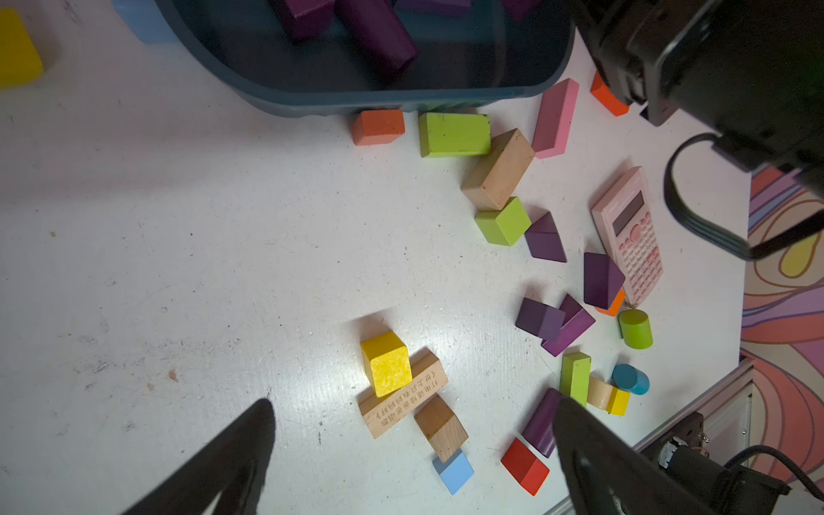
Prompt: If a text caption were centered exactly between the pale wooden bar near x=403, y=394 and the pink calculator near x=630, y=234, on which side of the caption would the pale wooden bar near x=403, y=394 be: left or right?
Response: Left

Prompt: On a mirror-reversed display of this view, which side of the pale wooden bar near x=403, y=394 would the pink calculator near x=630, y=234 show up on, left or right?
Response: Left

